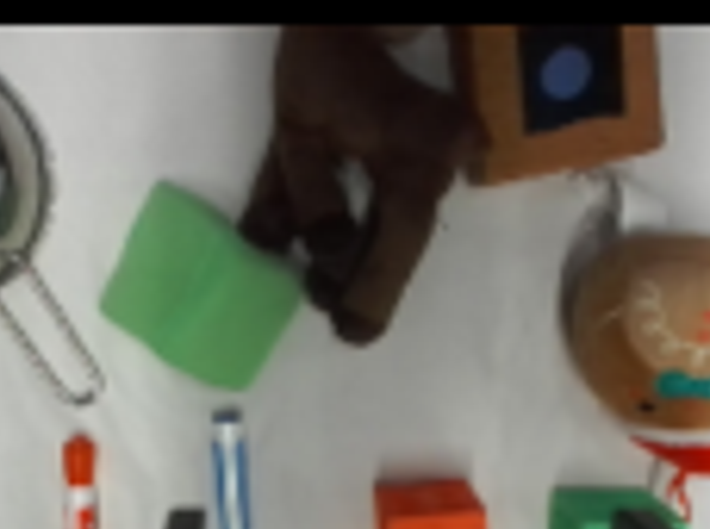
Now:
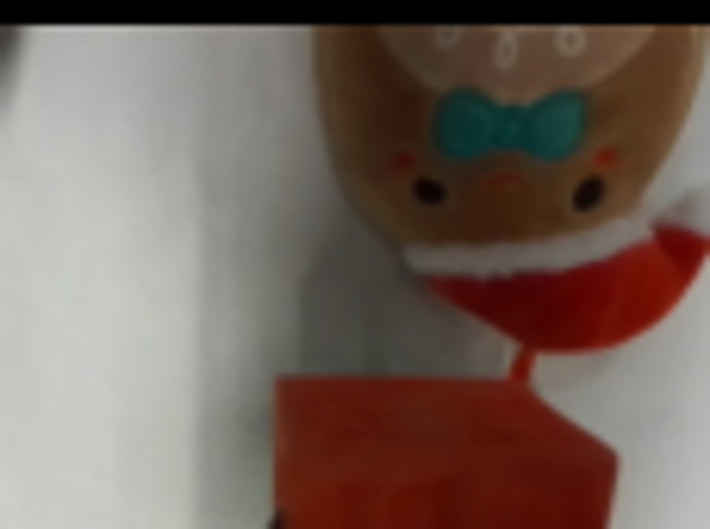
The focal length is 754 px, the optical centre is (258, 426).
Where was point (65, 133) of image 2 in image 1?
[407, 346]
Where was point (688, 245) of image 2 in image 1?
out of view
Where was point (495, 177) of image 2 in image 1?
[684, 405]
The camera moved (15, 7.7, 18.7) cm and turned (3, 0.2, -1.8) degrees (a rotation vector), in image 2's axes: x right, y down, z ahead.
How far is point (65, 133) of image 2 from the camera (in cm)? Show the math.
Same point in image 1: (407, 346)
Lens distortion: small
Corrected for the turn = (407, 346) rotated by (-3, -0.2, 1.8) degrees = (405, 390)
Parallax in x = 405 - 65 = 340 px
Pixels from centre = 405 - 258 = 147 px
Depth = (focal length * move right - pixels from centre * move ahead) / parallax = (754 * 15 - 147 * 18.7) / 340 = (11310 - 2748.9) / 340 = 8561.1 / 340 = 25.2 cm
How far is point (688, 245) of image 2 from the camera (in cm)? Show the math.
Same point in image 1: out of view, so can't triangulate
Estimated depth ≈ 20.7 cm
